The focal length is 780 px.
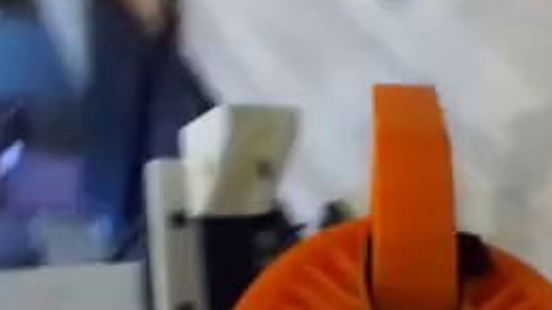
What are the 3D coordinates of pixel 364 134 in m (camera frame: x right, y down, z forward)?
(0.065, -0.015, 0.572)

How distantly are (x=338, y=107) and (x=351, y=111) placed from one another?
0.070ft

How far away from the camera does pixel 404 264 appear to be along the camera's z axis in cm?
17.1

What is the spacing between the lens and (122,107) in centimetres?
122.9

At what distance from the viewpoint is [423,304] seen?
0.167 m

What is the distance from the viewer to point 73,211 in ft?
6.659

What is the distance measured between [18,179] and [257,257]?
1.734m

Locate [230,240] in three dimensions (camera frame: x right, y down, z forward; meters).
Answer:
(-0.019, 0.038, 0.347)

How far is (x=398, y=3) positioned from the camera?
0.515 meters

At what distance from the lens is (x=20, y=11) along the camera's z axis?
3.482 m

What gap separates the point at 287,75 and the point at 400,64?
200mm

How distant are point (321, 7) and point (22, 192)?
1538 mm

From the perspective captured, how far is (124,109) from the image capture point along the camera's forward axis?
1.224 meters

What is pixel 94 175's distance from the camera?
139.6cm

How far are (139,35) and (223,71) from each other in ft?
0.990

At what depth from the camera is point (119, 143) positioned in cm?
127.0

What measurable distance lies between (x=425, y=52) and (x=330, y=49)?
0.140 meters

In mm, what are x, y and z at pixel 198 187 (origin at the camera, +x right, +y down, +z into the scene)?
(-32, 14, 337)
